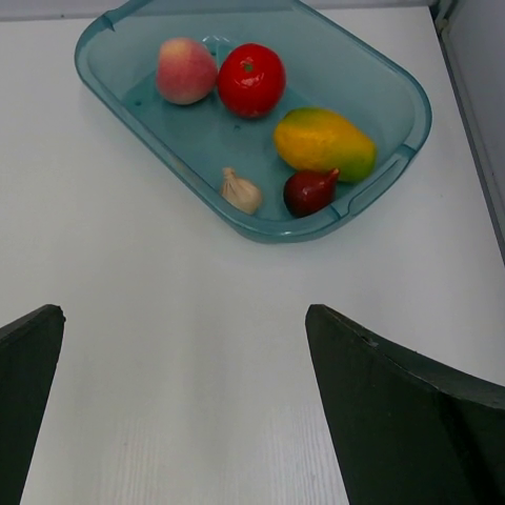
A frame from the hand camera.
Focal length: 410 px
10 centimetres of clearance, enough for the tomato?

yes

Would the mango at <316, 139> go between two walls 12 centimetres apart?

yes

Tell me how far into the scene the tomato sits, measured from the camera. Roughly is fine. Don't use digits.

forty-four centimetres

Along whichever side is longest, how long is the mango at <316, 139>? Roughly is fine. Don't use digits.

eleven centimetres

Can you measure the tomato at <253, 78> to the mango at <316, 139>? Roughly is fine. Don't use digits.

ten centimetres

